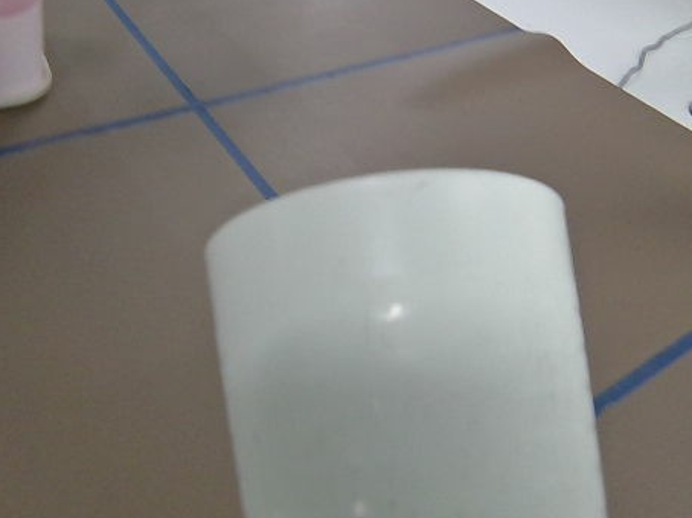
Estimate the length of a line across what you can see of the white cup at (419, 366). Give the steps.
Actual size ≈ 7.0 cm
Edges: (226, 391), (583, 345)
Size in pixels = √((583 − 226)² + (391 − 345)²) = 360 px
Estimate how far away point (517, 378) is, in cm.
11.8
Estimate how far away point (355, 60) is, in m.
0.723
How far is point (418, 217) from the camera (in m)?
0.117
